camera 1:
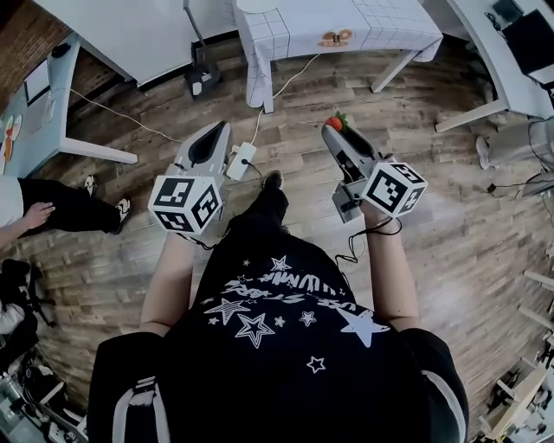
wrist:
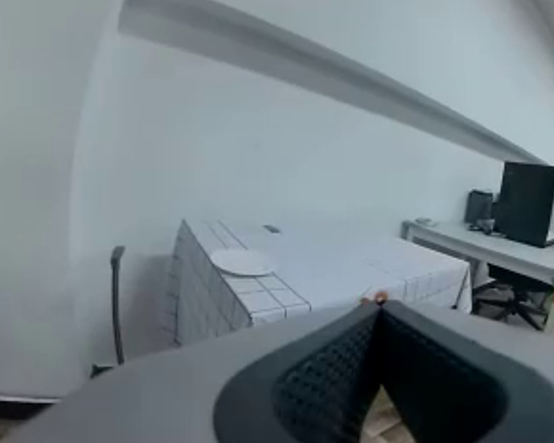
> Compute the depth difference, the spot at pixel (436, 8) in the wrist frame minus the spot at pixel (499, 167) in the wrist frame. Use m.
Approx. -0.70 m.
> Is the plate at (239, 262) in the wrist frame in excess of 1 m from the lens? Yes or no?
No.
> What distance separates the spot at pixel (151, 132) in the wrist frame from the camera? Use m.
Approx. 0.96 m.
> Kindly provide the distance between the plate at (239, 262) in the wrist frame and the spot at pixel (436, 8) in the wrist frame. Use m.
Approx. 1.53 m.
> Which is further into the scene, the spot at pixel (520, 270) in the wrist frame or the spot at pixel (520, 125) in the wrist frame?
The spot at pixel (520, 125) in the wrist frame.
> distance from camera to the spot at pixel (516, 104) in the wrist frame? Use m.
Approx. 1.58 m.
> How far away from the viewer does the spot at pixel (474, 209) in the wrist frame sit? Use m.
Approx. 1.72 m.
